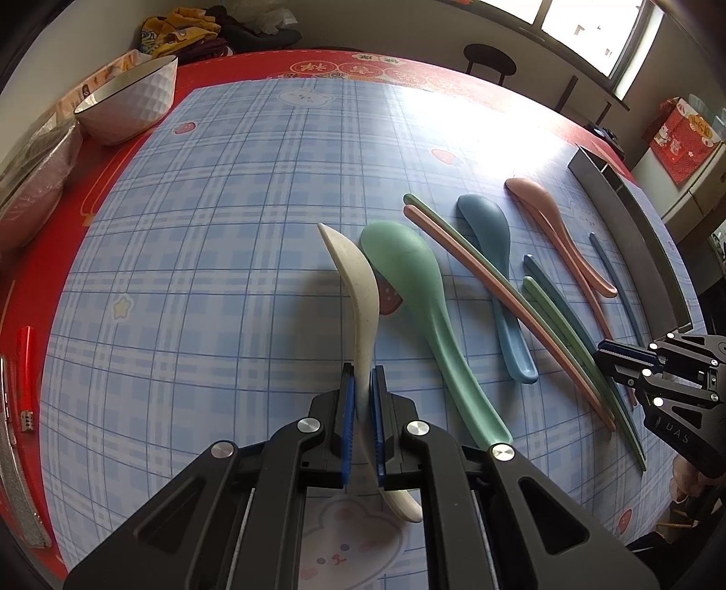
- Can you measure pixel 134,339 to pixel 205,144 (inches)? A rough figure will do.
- roughly 7 inches
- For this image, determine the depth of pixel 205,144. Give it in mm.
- 195 millimeters.
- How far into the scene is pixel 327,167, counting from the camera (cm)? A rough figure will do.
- It's roughly 19 centimeters from the lens.
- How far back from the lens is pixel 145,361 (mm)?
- About 115 millimeters.
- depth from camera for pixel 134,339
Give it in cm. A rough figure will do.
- 12 centimeters or so.
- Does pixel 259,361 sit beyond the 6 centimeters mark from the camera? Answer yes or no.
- Yes
